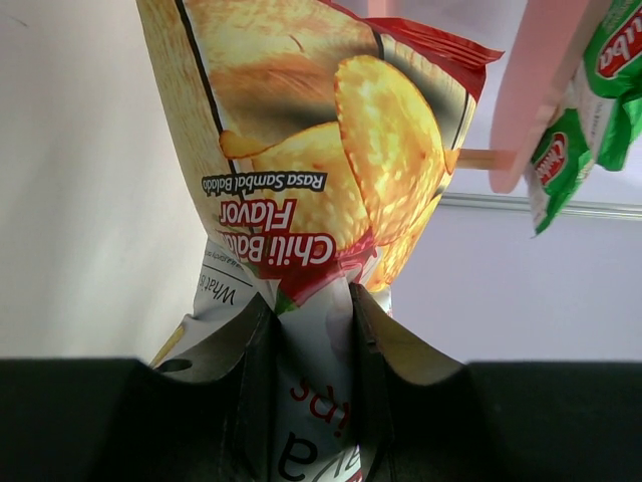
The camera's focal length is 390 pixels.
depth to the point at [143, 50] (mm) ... 320
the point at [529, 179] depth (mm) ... 509
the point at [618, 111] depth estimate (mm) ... 300
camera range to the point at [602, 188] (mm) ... 866
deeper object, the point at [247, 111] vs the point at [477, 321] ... point at [477, 321]
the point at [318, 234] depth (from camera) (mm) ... 111
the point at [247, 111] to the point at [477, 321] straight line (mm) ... 884
